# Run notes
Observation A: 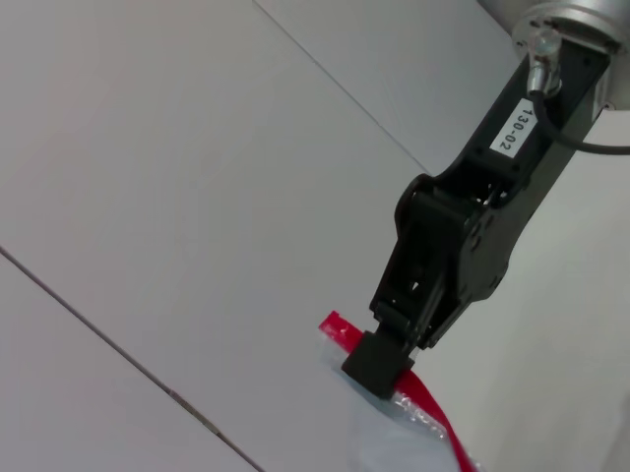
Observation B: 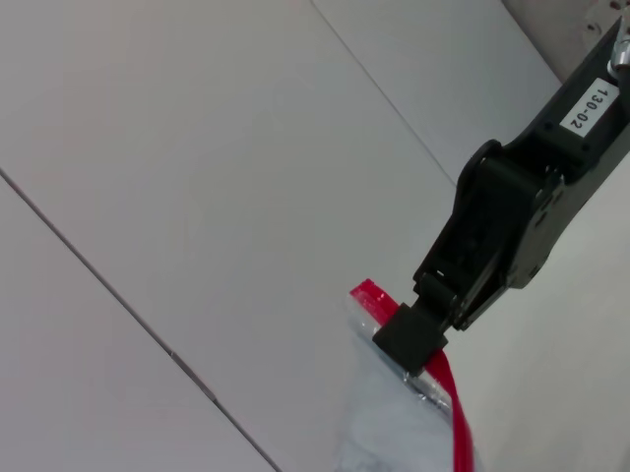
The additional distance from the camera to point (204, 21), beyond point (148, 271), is 10 cm.
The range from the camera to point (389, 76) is 64 cm.
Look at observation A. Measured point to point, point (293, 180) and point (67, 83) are 20 cm apart.
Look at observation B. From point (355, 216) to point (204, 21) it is 21 cm.
